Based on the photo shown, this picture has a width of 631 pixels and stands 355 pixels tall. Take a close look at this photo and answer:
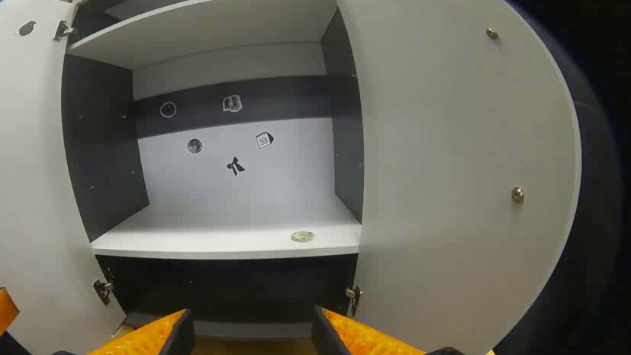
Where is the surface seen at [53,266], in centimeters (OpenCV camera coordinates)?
(-36.3, 13.1, 16.9)

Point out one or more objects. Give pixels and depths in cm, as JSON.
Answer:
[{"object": "small round fitting", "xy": [303, 237], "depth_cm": 35.9}]

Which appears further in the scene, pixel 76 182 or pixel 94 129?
pixel 94 129

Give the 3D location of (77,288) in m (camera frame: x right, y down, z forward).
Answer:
(-0.364, 0.189, 0.203)

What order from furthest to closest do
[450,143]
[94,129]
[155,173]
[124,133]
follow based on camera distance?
[155,173], [124,133], [94,129], [450,143]

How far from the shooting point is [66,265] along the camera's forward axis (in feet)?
0.645

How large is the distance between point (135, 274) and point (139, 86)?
0.543 m

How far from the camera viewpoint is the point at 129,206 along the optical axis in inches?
17.23

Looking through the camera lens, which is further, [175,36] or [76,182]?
[175,36]

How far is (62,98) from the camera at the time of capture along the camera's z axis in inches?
8.87

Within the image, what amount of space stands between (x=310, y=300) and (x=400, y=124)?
411mm

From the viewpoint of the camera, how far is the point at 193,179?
1.791 feet

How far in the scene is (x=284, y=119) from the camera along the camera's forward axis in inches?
21.81

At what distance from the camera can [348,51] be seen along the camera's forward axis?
0.358m

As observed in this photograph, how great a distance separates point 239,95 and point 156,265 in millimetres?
534

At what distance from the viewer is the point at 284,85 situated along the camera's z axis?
53.9cm

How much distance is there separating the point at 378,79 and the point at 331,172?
0.359 meters

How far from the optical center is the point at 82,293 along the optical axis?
21.1cm
